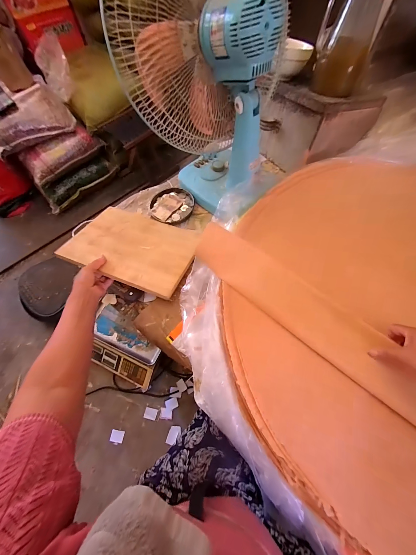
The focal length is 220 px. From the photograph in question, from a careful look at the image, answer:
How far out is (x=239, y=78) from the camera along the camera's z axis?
1.346ft

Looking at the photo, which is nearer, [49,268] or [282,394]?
[282,394]

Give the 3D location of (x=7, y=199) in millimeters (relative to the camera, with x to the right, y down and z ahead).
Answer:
(-1178, -456, 1281)

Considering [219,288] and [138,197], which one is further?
[138,197]

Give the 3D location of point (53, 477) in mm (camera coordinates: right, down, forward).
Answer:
(-142, 183, 200)

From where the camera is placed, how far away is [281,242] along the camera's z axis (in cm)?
58.6

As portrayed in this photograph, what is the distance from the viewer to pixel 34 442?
0.705 feet

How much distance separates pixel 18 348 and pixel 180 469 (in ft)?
3.08

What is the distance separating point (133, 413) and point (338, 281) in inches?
33.10

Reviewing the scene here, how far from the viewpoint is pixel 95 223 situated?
0.60 meters

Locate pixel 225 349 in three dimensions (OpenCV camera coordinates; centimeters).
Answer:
(3.3, 13.6, 41.6)

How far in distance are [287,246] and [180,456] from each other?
0.54 metres

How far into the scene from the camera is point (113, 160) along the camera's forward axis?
4.505ft

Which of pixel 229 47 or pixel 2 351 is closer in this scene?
pixel 229 47

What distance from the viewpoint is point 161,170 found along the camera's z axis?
56.73 inches

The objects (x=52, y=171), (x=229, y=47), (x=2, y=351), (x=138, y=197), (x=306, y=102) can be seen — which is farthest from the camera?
(x=52, y=171)

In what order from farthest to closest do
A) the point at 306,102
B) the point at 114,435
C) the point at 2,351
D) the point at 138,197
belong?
the point at 2,351 → the point at 114,435 → the point at 138,197 → the point at 306,102

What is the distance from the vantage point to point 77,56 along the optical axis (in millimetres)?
1426

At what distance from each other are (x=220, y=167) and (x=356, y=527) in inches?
31.98

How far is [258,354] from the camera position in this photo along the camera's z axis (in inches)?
16.38

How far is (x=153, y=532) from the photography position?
0.574ft

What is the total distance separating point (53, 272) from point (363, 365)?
1157mm

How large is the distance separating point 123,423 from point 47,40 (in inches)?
72.77
